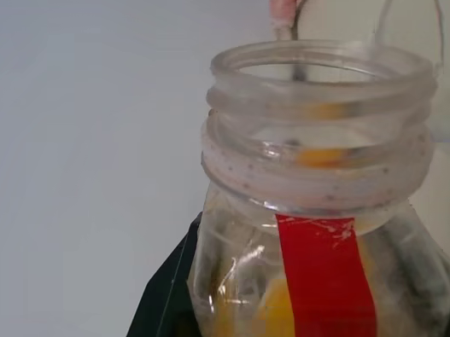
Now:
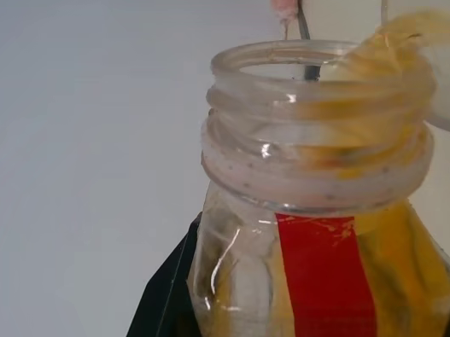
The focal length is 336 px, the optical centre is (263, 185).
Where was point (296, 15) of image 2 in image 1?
[290, 29]
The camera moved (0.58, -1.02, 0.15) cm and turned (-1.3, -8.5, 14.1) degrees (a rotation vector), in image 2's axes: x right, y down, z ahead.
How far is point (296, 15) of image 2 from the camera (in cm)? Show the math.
Same point in image 1: (290, 29)
Lens distortion: small
Without the rotation = (290, 29) rotated by (1.3, 8.5, -14.1) degrees = (300, 9)
Shift in y = 9 - 15 = -6 px, too small to triangulate
Estimated depth ≈ 52.2 cm
